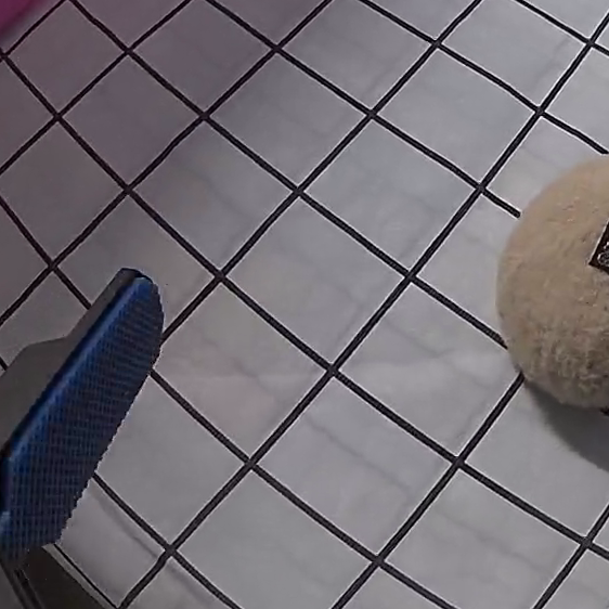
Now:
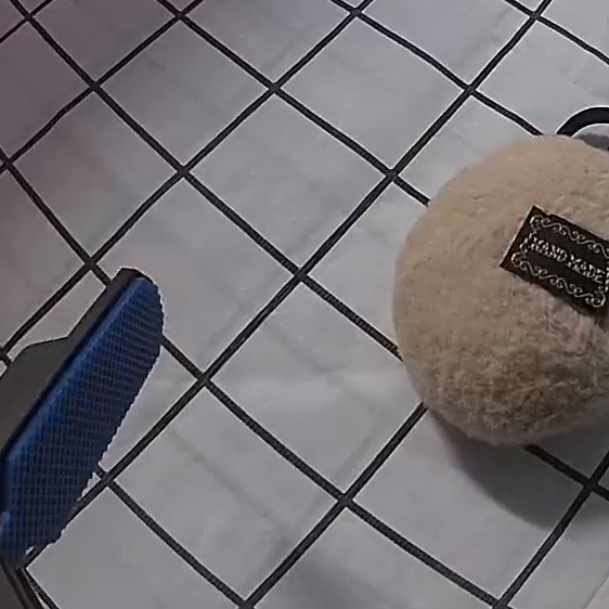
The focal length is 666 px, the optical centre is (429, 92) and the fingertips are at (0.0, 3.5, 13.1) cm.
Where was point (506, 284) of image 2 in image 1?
[594, 278]
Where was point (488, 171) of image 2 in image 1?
[570, 186]
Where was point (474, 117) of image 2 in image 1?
[545, 135]
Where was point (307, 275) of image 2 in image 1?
[415, 276]
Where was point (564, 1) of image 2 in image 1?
out of view
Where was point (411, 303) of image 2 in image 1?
[517, 296]
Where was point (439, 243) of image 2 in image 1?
[538, 247]
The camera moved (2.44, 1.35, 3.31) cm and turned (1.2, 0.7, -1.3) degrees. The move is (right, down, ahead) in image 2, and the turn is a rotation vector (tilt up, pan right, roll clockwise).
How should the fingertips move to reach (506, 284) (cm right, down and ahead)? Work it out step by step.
Match in image 1: (594, 278)
Lens distortion: too large to triangulate
Depth ≈ 13.3 cm
Right of the camera ≈ 1.6 cm
Down from the camera ≈ 4.0 cm
Offset = (right, down, depth) - fingertips = (1.6, 4.0, 13.3) - (0.0, 3.5, 13.1) = (1.6, 0.5, 0.2) cm
Between the fingers? yes
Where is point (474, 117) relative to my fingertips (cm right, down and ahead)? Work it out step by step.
Match in image 1: (545, 135)
Lens distortion: small
With the camera's turn undone = (545, 135) rotated by (-1.2, -0.7, 1.3) degrees = (536, 151)
Disparity in x = 536 - 474 = 62 px
Pixels from centre = 536 - 429 = 107 px
Depth = (focal length * move right - pixels from centre * move ahead) / disparity = (666 * 2.44 - 107 * 3.31) / 62 = (1625.04 - 354.17) / 62 = 1270.87 / 62 = 20.5 cm
Right of the camera = (x - centre x) * depth / focal length = (474 - 429) * 20.5 / 666 = 1.4 cm
Down from the camera = (y - centre y) * depth / focal length = (117 - 92) * 20.5 / 666 = 0.8 cm
Offset = (right, down, depth) - fingertips = (1.4, 0.8, 20.5) - (0.0, 3.5, 13.1) = (1.4, -2.7, 7.4) cm
Between the fingers? no
